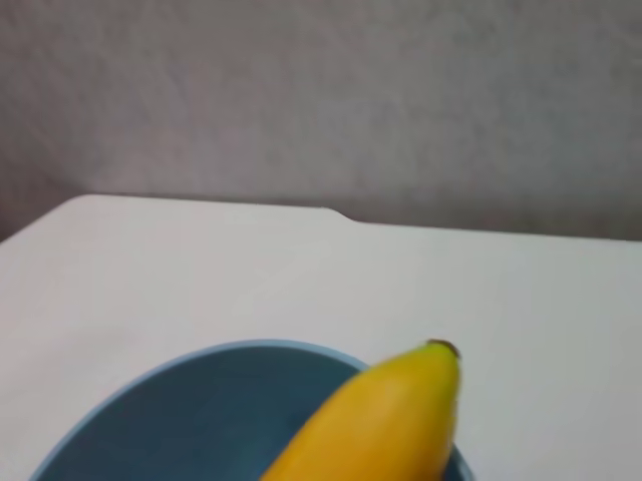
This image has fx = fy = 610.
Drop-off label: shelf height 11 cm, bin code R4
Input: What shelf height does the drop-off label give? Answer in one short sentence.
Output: The shelf height is 11 cm.
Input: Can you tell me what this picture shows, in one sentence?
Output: A yellow, banana-like object with a dark tip is in front of a dark blue round dish on a white surface, with a plain grey wall behind.
Input: what is distance of the surface at (493, 310) to the camera
[centimetres]
Output: 43.9
Input: Which is the more faraway one, the surface at (526, 29) or the surface at (217, 277)?
Output: surface at (217, 277)
Input: Compute the depth of the surface at (446, 283) in camera coordinates. [centimetres]
Output: 47.7
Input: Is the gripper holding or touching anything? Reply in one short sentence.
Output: No gripper fingers are in view, so I can't tell whether it is holding anything.
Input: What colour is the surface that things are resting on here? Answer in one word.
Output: White
